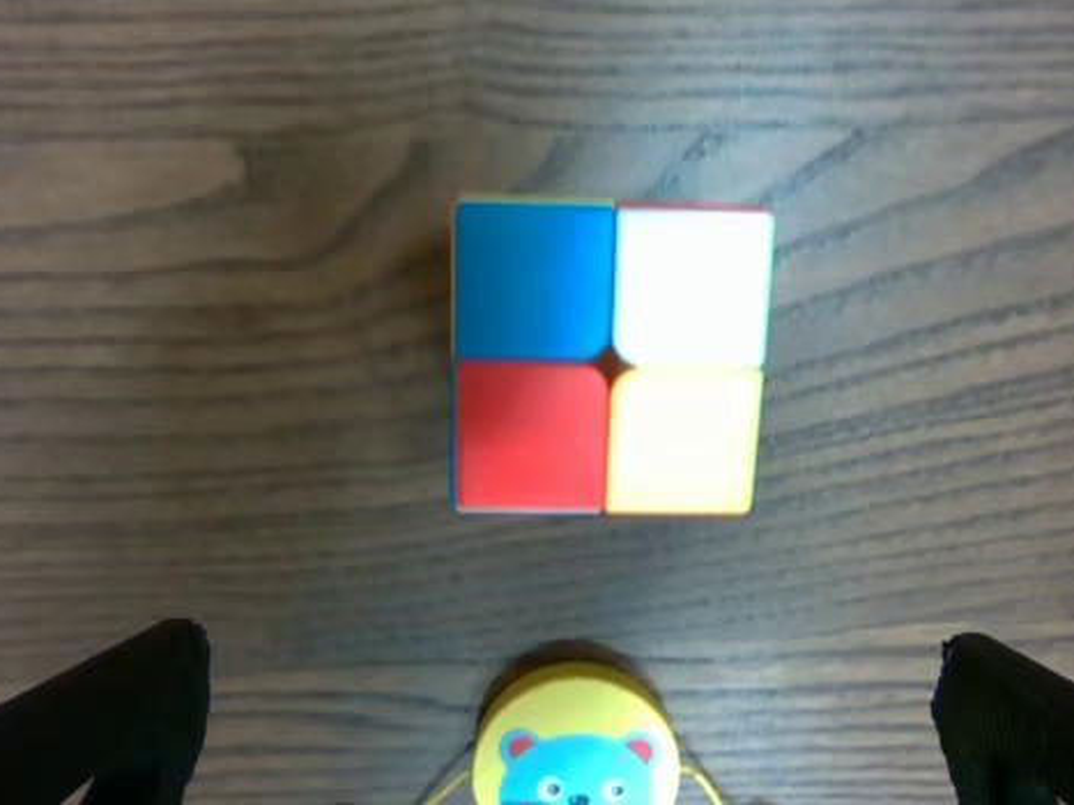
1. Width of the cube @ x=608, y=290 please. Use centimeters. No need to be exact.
5
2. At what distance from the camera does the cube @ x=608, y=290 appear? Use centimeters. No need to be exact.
12
